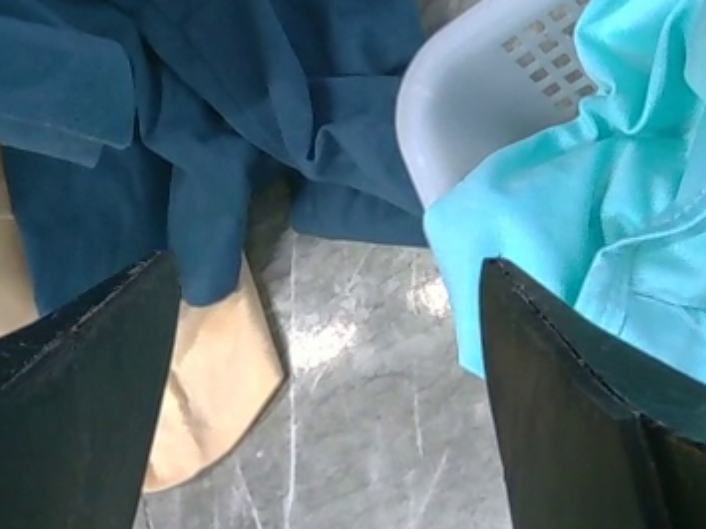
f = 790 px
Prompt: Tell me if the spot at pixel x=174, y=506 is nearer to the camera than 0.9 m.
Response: Yes.

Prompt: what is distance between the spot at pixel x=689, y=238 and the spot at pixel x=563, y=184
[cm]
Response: 4 cm.

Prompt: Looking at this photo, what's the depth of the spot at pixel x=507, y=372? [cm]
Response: 12 cm.

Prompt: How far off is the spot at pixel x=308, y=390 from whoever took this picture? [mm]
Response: 440 mm.

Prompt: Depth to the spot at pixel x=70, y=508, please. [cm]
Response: 10 cm.

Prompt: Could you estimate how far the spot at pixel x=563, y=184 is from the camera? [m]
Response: 0.26 m.

